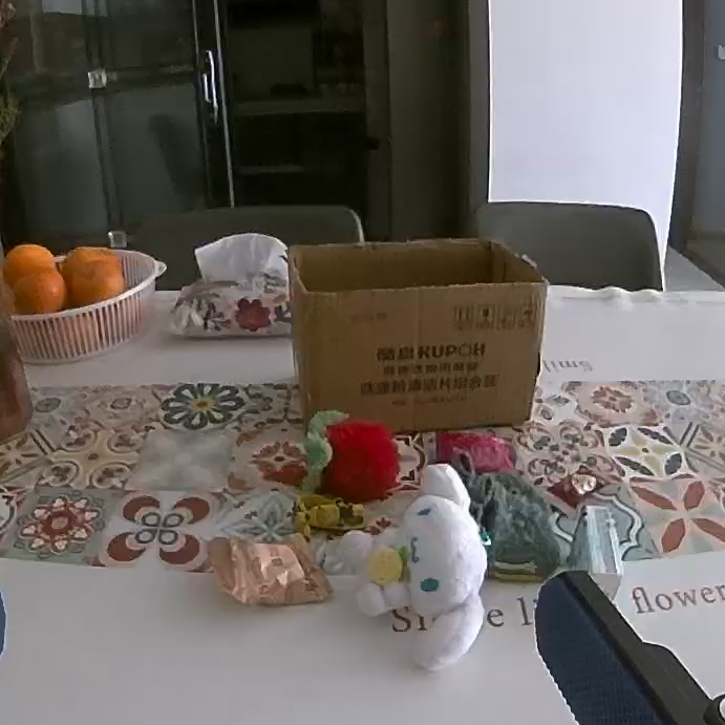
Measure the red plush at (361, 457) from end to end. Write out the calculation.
Real size ≈ 6.8 cm
Opposite edges: (356, 501), (366, 420)
Size in pixels = sqrt((366 - 356)^2 + (501 - 420)^2) = 82 px
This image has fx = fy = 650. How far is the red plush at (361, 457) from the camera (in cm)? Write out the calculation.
Depth = focal length * real size / size in pixels = 650 * 6.8 / 82 = 53.9 cm
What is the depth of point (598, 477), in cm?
53.8
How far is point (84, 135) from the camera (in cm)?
179.9
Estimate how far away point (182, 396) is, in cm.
72.3
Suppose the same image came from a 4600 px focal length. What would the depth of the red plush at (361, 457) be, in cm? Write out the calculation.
Depth = focal length * real size / size in pixels = 4600 * 6.8 / 82 = 381.5 cm
